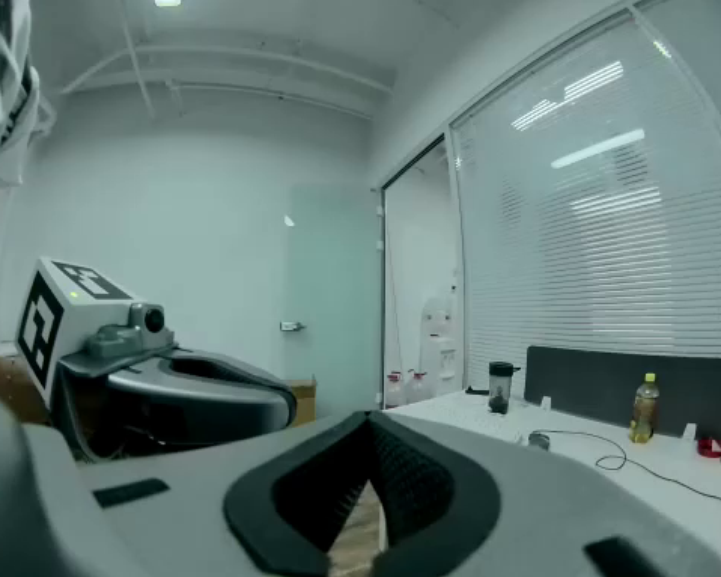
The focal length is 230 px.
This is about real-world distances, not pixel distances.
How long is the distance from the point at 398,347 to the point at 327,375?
86.4cm

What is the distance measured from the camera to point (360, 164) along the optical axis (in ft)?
7.38

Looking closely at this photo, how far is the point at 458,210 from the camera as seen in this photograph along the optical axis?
123.4cm

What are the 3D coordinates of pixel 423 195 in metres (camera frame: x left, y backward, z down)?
(-0.797, -2.719, -1.195)

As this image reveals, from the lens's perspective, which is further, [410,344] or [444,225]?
[444,225]

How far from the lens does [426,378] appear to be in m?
2.23

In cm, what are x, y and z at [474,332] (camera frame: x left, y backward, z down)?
(-60.5, -110.1, 22.7)

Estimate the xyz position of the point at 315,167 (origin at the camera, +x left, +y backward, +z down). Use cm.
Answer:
(45.1, -210.3, -120.2)

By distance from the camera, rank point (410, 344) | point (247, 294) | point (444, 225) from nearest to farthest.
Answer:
point (247, 294)
point (410, 344)
point (444, 225)

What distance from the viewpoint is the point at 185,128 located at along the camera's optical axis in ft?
5.65

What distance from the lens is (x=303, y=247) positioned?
6.471 feet

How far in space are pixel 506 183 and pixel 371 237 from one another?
1.32 meters

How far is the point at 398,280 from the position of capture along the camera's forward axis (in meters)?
2.47

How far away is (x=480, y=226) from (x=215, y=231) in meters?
2.02

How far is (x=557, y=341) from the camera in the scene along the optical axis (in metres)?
0.71

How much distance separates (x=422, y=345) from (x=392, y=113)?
8.282 ft

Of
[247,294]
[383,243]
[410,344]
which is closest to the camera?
[247,294]

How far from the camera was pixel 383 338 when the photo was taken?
2.02 meters

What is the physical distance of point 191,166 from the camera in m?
1.73

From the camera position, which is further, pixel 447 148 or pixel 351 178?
pixel 351 178

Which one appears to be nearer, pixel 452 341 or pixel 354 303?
pixel 354 303

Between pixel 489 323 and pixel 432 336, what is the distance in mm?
1424

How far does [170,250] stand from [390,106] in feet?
8.36
